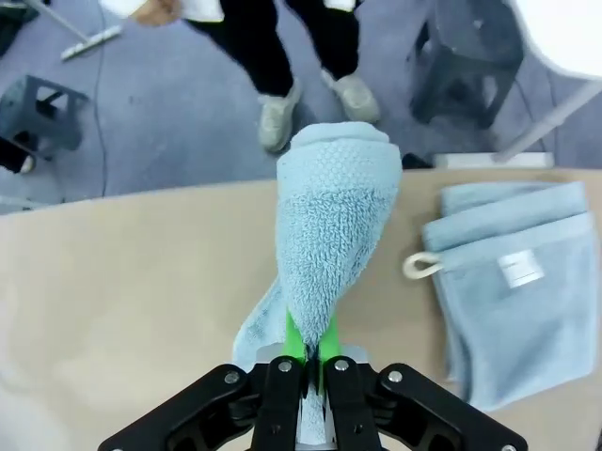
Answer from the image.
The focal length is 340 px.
Is the spot at pixel x=64, y=71 further away from the camera than the spot at pixel x=261, y=158? (Y/N)
Answer: Y
is the spot at pixel x=140, y=412 further away than 0.46 metres from cam
(Y/N)
Answer: N
Which is nearer to us in this shot, the spot at pixel x=146, y=122 or the spot at pixel x=455, y=73?
Answer: The spot at pixel x=455, y=73 sits closer.
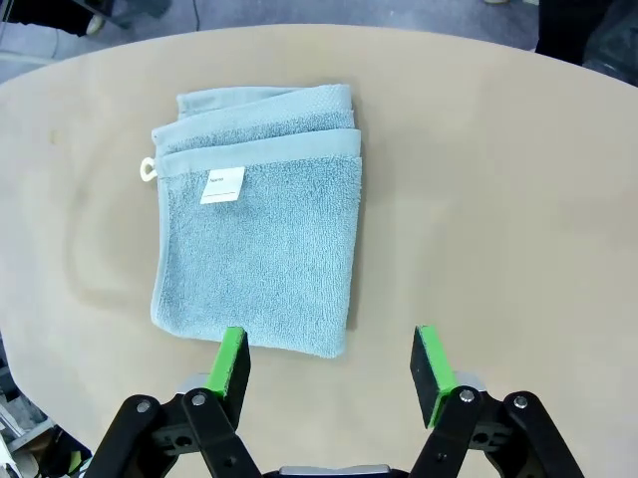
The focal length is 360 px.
Is the spot at pixel x=58, y=380 further away from the camera than the spot at pixel x=165, y=55? (Y/N)
Answer: Y
is the spot at pixel x=266, y=235 further away than 0.12 metres from cam
(Y/N)
Answer: Y
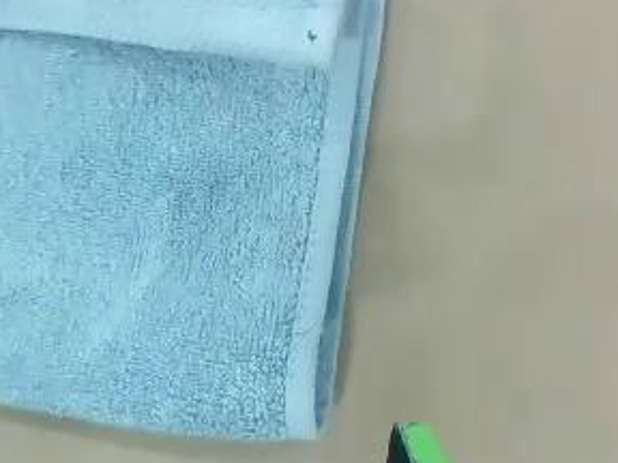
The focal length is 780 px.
is the spot at pixel x=116, y=344 further away than 0.1 metres from cam
(Y/N)
Answer: Y
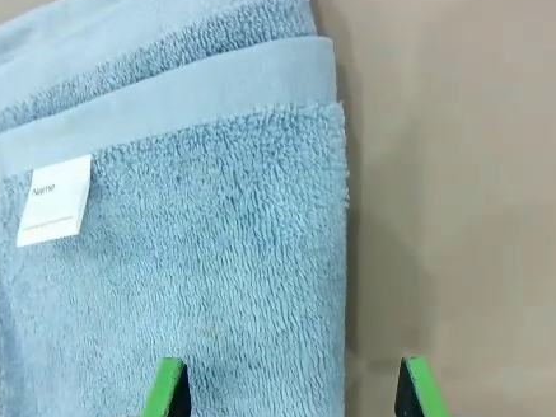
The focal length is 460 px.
is the spot at pixel x=373, y=351 further away than 0.28 metres from cam
(Y/N)
Answer: N
